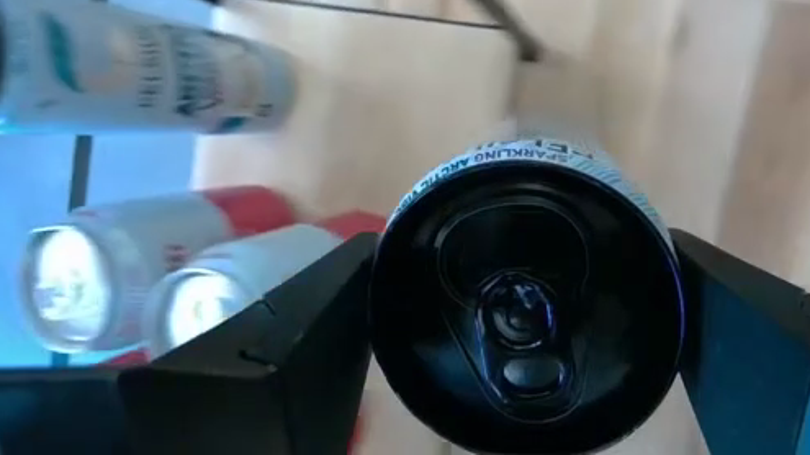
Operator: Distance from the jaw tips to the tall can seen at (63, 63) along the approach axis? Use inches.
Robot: Approximately 3.7 in
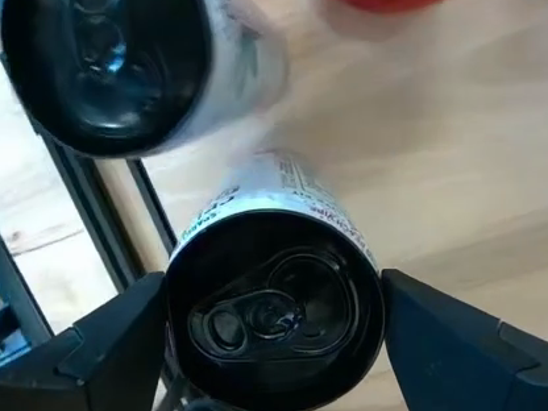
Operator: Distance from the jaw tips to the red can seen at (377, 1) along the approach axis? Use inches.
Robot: Approximately 1.6 in
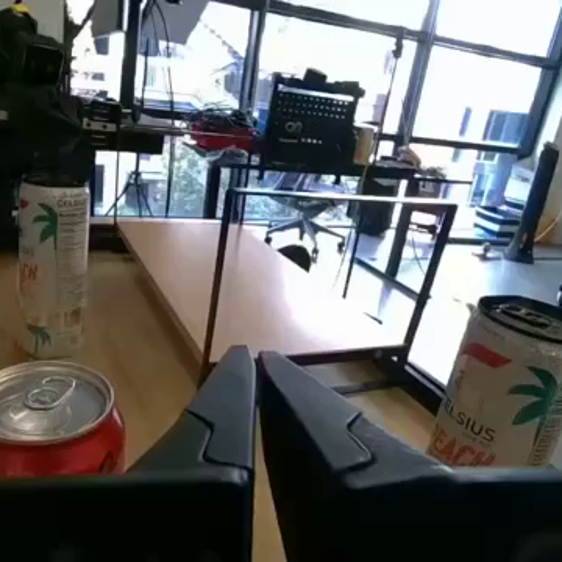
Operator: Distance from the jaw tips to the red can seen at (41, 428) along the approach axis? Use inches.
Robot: Approximately 2.1 in
